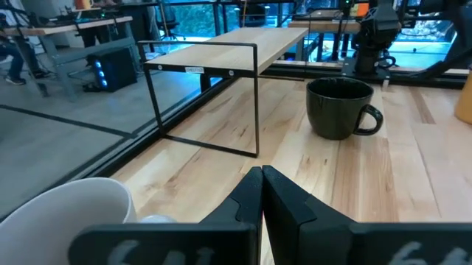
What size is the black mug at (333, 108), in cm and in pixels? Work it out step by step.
Actual size ≈ 10.2 cm
Opposite edges: (307, 111), (370, 104)
Size in pixels = sqrt((370 - 307)^2 + (111 - 104)^2) = 63 px
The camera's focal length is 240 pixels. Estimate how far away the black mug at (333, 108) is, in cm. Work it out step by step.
Distance = focal length * actual size / size in pixels = 240 * 10.2 / 63 = 38.9 cm
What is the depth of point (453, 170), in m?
0.35
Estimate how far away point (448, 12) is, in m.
0.42
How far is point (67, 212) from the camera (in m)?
0.23
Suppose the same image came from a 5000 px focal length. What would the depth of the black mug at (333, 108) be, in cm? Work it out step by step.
Distance = focal length * actual size / size in pixels = 5000 * 10.2 / 63 = 809.5 cm
